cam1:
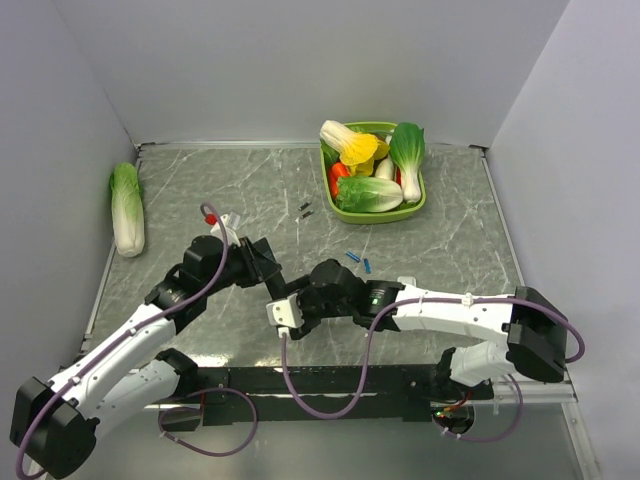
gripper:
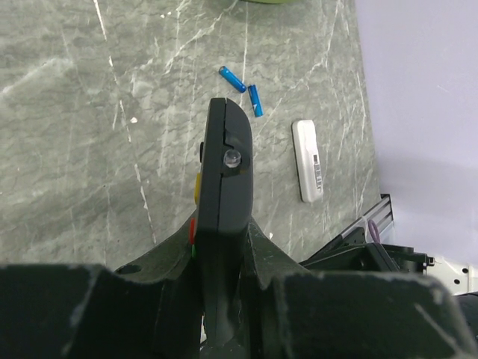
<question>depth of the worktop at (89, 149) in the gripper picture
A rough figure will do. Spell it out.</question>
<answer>twenty-six centimetres</answer>
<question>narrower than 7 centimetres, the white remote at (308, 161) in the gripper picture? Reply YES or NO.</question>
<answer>YES</answer>
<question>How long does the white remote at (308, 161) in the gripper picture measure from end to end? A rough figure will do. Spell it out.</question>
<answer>thirteen centimetres</answer>
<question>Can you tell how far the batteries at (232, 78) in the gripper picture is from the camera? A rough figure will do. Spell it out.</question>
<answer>thirty-seven centimetres</answer>
